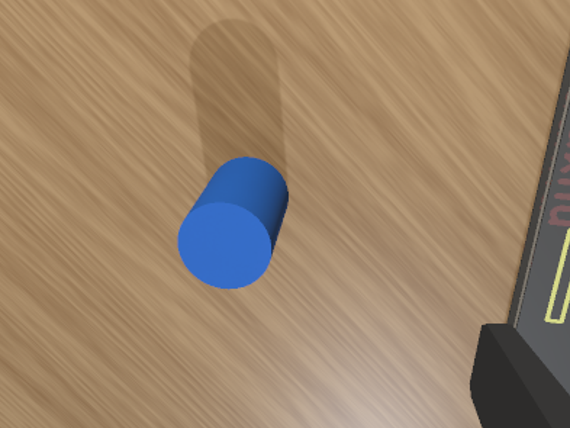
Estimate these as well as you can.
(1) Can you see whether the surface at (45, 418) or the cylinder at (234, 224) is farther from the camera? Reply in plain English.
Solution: Looks like the surface at (45, 418).
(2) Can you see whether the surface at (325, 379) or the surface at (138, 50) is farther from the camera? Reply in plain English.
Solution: Looks like the surface at (325, 379).
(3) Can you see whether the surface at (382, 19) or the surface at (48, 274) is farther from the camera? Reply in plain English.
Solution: Looks like the surface at (48, 274).
